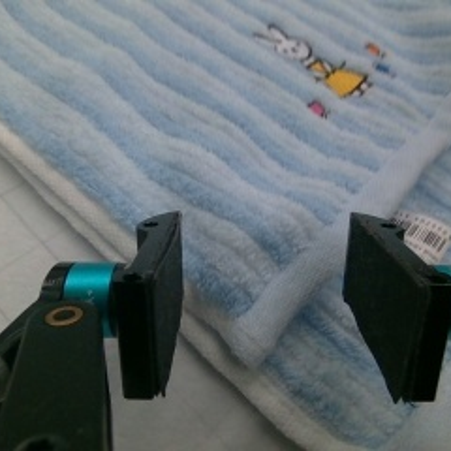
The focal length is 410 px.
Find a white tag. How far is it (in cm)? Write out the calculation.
Pixel: (429, 233)
Edges: (404, 211), (444, 251)
Size in pixels = sqrt((444 - 404)^2 + (251 - 211)^2) = 57 px
Physical size: about 2.0 cm
Depth = focal length * physical size / size in pixels = 410 * 2.0 / 57 = 14.4 cm
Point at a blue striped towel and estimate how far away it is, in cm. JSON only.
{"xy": [262, 117], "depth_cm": 16.4}
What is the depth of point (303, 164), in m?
0.152
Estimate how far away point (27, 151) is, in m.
0.138
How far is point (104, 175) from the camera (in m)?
0.139
